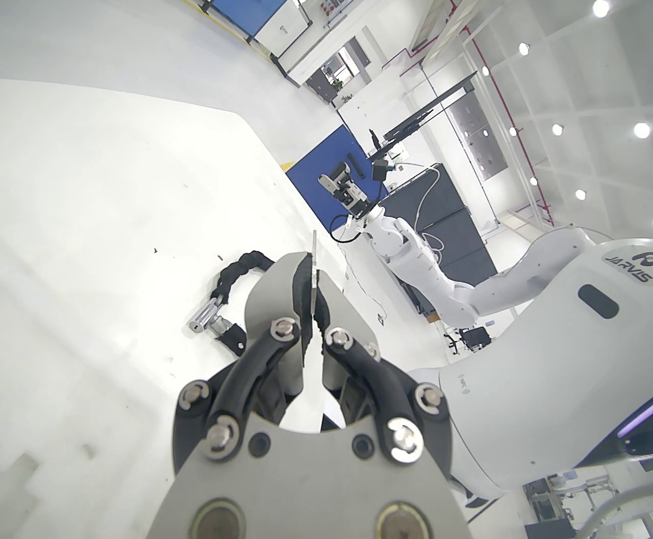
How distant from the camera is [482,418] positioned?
35.8 cm

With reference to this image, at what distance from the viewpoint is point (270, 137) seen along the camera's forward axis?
2754 mm

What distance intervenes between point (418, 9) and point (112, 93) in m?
7.14

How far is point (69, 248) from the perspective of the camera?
0.708 ft

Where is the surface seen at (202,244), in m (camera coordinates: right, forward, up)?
(-0.162, 0.359, 0.043)

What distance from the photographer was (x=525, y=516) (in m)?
3.05

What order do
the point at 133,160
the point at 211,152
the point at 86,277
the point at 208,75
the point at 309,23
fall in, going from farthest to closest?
the point at 309,23 → the point at 208,75 → the point at 211,152 → the point at 133,160 → the point at 86,277

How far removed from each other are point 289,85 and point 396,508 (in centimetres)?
598.4

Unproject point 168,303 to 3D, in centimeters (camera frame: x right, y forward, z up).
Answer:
(-16.3, 27.2, -3.4)

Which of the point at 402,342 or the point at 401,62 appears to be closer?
the point at 402,342

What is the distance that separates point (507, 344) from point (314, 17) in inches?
239.25

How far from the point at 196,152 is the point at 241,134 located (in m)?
0.27

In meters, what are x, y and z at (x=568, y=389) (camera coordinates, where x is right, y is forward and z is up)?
(0.337, 0.292, -0.151)

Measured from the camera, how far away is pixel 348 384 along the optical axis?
84 millimetres

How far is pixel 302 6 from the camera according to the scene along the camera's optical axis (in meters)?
4.09

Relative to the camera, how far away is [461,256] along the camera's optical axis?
3.68m

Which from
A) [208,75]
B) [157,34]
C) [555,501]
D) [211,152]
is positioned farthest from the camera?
[555,501]

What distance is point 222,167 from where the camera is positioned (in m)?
0.51

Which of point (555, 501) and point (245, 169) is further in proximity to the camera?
point (555, 501)

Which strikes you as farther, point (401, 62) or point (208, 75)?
point (401, 62)

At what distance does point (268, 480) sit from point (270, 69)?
19.085 feet

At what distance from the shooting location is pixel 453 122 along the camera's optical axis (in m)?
5.17

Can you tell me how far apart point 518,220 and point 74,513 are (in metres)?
7.66
